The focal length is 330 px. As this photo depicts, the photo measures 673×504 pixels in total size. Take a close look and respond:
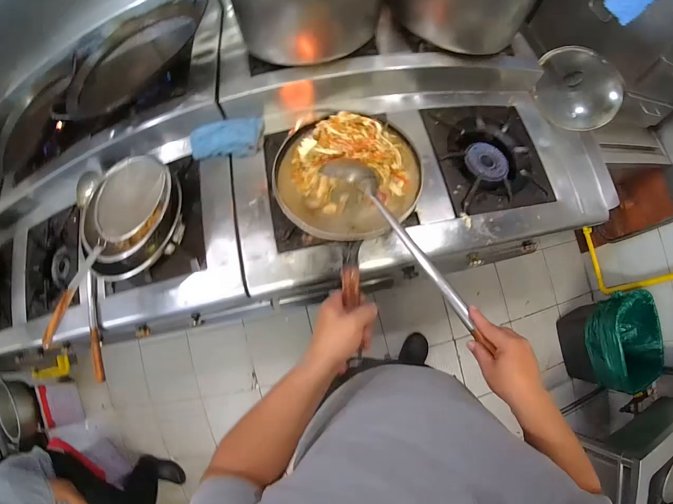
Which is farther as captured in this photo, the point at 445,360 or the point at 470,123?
the point at 445,360

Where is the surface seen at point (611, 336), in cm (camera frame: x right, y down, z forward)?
(110.2, 33.1, 93.1)

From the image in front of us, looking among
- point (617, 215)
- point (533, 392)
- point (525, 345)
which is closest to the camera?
point (533, 392)

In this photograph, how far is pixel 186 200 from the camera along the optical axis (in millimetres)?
728

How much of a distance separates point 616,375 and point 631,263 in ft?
1.786

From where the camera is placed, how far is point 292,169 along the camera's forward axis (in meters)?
0.657

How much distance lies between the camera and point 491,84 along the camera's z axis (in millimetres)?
781

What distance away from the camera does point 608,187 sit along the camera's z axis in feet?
2.234

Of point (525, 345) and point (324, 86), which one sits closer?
point (525, 345)

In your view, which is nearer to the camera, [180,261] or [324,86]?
[180,261]

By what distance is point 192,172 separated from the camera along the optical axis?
2.408ft

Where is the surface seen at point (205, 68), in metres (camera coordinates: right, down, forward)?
(-0.345, -0.468, 0.688)

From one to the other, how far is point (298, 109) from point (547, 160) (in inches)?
27.15

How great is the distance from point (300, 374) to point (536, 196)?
68.4 cm

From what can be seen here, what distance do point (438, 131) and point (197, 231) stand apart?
619mm

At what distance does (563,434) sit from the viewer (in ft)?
1.022

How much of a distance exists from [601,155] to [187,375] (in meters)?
1.899

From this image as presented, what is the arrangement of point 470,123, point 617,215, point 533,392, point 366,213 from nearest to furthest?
1. point 533,392
2. point 366,213
3. point 470,123
4. point 617,215

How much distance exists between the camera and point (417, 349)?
135.5cm

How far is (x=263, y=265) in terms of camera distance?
26.47 inches

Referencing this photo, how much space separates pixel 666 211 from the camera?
84.8cm

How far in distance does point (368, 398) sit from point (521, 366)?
21.2cm

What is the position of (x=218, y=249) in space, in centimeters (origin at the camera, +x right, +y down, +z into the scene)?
(-26.1, -0.8, 68.5)
